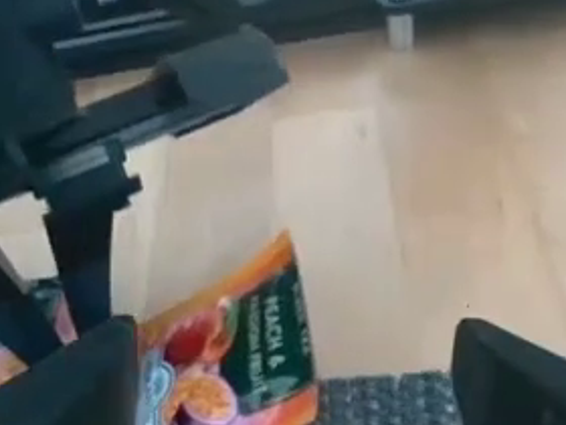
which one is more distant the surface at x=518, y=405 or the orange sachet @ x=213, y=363 the orange sachet @ x=213, y=363
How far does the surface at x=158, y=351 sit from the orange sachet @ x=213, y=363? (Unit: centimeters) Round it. roughly 2 centimeters
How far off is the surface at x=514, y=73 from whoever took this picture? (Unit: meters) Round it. roughly 0.27 meters
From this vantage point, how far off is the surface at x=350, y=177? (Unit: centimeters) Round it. roughly 25 centimeters
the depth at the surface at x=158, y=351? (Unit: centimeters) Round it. roughly 21 centimeters
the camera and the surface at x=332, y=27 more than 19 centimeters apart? yes
